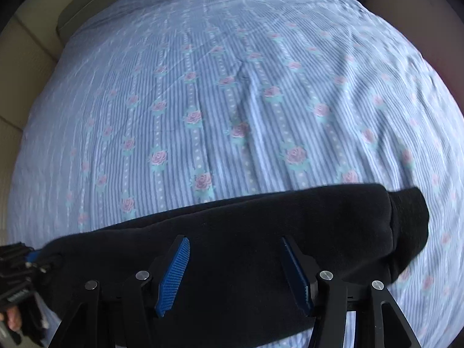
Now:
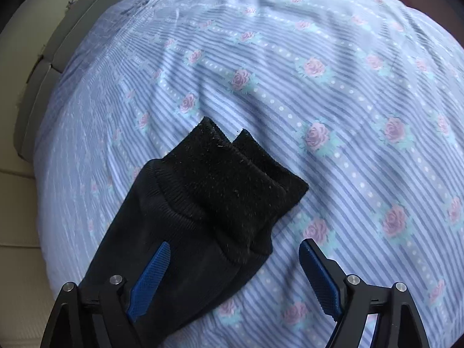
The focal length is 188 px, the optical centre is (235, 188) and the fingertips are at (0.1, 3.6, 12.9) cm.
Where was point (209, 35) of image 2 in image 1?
[389, 92]
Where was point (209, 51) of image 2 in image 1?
[389, 108]
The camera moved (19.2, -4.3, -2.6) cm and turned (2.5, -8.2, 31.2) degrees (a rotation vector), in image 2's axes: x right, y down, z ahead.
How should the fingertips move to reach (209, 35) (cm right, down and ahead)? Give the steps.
Same point in image 1: (389, 92)
Lens distortion: too large to triangulate
Estimated depth ≈ 19.5 cm
Right of the camera ≈ -3.6 cm
Down from the camera ≈ -21.1 cm
From the fingertips = (right, down, depth) - fingertips = (-3.6, -21.1, 19.5) - (0.1, 3.6, 12.9) = (-3.7, -24.7, 6.6) cm
Between the fingers? no
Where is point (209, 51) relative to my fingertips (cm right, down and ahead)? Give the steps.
Same point in image 1: (389, 108)
Lens distortion: too large to triangulate
Estimated depth ≈ 18.7 cm
Right of the camera ≈ -3.2 cm
Down from the camera ≈ -17.0 cm
From the fingertips = (right, down, depth) - fingertips = (-3.2, -17.0, 18.7) - (0.1, 3.6, 12.9) = (-3.3, -20.6, 5.8) cm
Between the fingers? no
